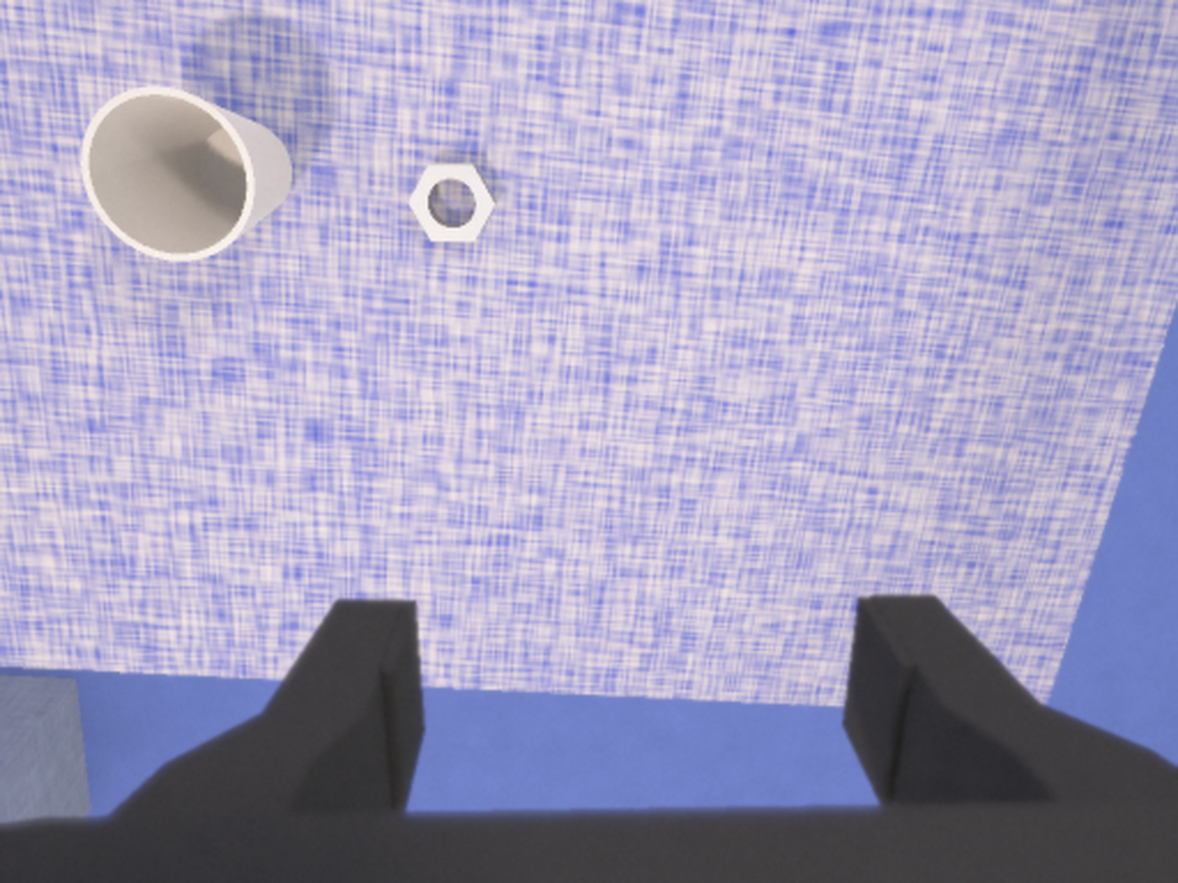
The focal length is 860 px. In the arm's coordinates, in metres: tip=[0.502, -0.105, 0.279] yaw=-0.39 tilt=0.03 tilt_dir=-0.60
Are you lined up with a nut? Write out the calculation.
Nut: pixel (429, 215)
Spot straight below the gripper: (562, 272)
Gap right in the image ~ -0.070 m
Gap up in the image ~ 0.033 m
Image right, in the arm's axes = (cos(yaw), sin(yaw)) = (cos(-0.39), sin(-0.39)) = (0.925, -0.380)
Image up, in the arm's axes = (-sin(yaw), cos(yaw)) = (0.380, 0.925)
Move = gap right * image right + gap up * image up = -0.070 * (0.925, -0.380) + 0.033 * (0.380, 0.925) = (-0.052, 0.057) m
New position = tip + move = (0.502, -0.105) + (-0.052, 0.057) = (0.450, -0.048) m
Length of the move = sqrt((-0.052)**2 + 0.057**2) = 0.077 m
Lined up (within 0.02 m)? 0.077 >= 0.02, so no
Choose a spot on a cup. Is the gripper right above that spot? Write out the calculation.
Cup: pixel (180, 173)
Spot straight below the gripper: (562, 272)
Gap right in the image ~ -0.191 m
Gap up in the image ~ 0.054 m
Image right, in the arm's axes = (cos(yaw), sin(yaw)) = (cos(-0.39), sin(-0.39)) = (0.925, -0.380)
Image up, in the arm's axes = (-sin(yaw), cos(yaw)) = (0.380, 0.925)
Move = gap right * image right + gap up * image up = -0.191 * (0.925, -0.380) + 0.054 * (0.380, 0.925) = (-0.156, 0.123) m
New position = tip + move = (0.502, -0.105) + (-0.156, 0.123) = (0.346, 0.018) m
Length of the move = sqrt((-0.156)**2 + 0.123**2) = 0.199 m
Lined up (within 0.02 m)? 0.199 >= 0.02, so no
